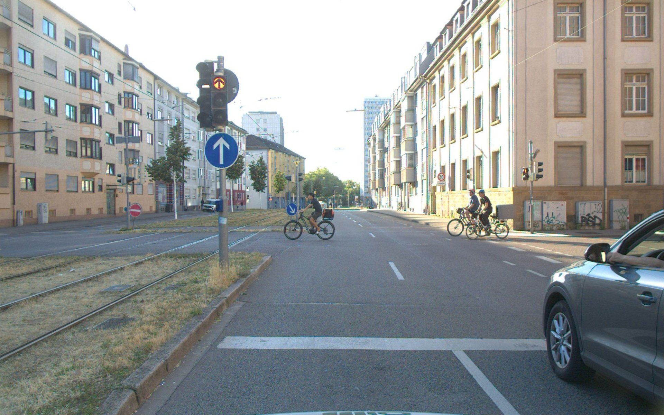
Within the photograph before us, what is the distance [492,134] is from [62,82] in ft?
109

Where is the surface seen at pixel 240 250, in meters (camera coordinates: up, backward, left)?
(-1.28, -16.13, 2.80)

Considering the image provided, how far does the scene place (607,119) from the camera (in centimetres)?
2739

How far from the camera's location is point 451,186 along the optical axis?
4060 cm

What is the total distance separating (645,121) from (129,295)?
88.4 feet

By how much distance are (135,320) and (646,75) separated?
28611 millimetres

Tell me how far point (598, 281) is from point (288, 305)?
4633 millimetres

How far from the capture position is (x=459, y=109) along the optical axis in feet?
124

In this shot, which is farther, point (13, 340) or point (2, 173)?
point (2, 173)

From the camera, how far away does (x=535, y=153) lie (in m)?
25.2

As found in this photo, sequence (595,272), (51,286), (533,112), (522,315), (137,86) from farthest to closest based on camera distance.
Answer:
(137,86), (533,112), (51,286), (522,315), (595,272)

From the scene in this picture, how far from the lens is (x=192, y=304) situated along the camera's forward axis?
7294 millimetres

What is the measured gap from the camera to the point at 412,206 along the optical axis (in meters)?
57.6

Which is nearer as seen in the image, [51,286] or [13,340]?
[13,340]

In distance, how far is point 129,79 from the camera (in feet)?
187

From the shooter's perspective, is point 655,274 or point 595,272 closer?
point 655,274

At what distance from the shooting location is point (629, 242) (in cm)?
425

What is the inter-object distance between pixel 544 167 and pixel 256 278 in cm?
2076

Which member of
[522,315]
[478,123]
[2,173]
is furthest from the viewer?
[2,173]

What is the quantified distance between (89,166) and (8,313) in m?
43.5

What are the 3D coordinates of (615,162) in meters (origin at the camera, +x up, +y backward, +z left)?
(1.98, -27.50, -13.67)

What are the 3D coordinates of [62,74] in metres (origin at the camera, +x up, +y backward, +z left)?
(9.68, -43.78, 21.56)

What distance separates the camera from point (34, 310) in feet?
25.3
